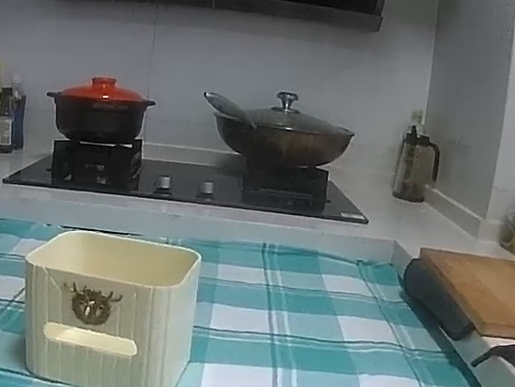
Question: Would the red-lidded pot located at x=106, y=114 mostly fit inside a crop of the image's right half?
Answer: no

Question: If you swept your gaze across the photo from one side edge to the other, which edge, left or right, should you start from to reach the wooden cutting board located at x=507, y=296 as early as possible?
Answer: right

